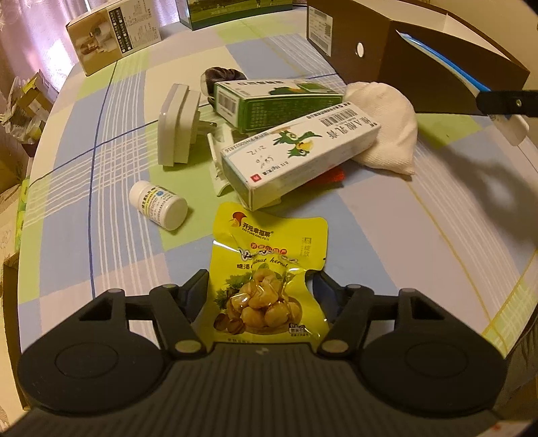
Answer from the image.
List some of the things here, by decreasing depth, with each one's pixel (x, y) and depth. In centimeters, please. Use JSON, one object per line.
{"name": "green box", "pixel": [196, 14], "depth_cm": 40.4}
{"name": "dark brown object", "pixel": [212, 75], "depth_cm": 23.8}
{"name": "white cloth bundle", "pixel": [393, 149], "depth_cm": 19.4}
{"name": "green medicine box", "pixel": [250, 106], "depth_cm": 17.9}
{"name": "white pill bottle", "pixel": [164, 207], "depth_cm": 17.4}
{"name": "white product box", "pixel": [264, 167], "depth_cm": 15.2}
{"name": "dark brown object", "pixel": [221, 321], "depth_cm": 13.6}
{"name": "dark brown object", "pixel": [235, 326], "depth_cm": 13.3}

